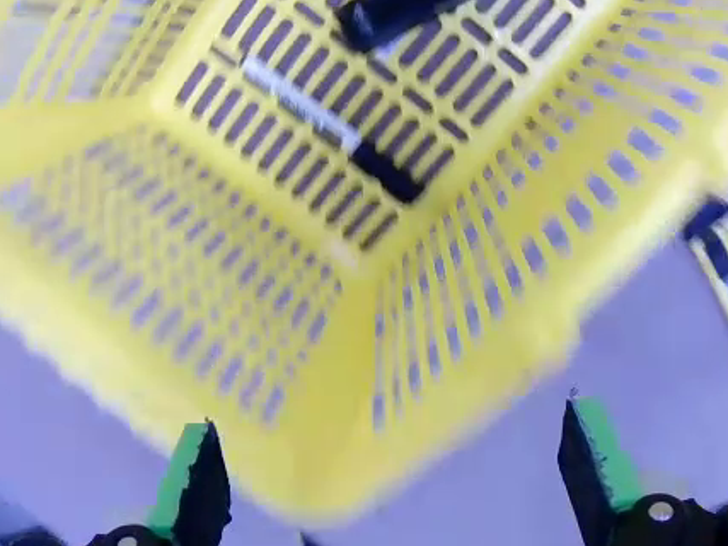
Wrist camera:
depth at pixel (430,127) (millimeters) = 356
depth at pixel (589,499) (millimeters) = 122
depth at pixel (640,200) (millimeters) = 191
